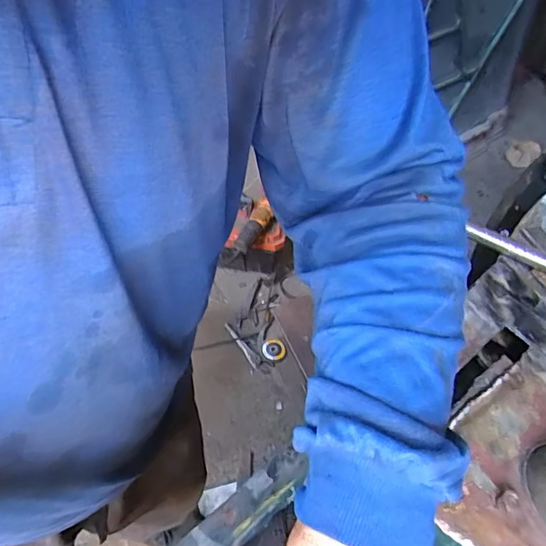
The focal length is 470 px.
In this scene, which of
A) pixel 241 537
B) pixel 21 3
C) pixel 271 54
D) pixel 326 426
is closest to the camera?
pixel 21 3

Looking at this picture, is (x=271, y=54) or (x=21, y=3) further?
(x=271, y=54)

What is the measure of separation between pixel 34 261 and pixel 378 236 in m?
0.184

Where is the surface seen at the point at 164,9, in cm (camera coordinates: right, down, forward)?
(-4.6, -11.3, 20.0)

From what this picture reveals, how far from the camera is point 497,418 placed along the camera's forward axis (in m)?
0.367

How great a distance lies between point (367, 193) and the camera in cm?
30.1

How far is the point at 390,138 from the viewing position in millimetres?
292

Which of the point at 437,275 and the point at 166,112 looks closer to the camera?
the point at 166,112

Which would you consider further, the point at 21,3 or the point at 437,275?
the point at 437,275

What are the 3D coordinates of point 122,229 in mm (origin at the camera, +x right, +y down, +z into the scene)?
(-78, -22, 242)

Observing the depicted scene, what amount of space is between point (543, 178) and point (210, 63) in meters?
0.665

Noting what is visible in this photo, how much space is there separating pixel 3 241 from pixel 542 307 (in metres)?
0.463

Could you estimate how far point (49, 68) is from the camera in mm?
179

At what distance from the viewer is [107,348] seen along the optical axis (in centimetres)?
28.5

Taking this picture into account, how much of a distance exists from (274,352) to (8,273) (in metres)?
1.342

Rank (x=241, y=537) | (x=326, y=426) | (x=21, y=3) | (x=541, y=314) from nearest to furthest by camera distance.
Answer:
1. (x=21, y=3)
2. (x=326, y=426)
3. (x=241, y=537)
4. (x=541, y=314)

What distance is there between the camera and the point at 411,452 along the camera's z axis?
19.7cm

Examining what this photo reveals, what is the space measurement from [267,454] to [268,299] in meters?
0.558

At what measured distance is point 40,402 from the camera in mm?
266

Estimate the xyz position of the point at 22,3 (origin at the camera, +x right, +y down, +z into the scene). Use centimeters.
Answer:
(-8.9, -9.6, 16.6)

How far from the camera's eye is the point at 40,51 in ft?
0.573

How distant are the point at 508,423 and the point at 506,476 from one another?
46mm

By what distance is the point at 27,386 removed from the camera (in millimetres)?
254
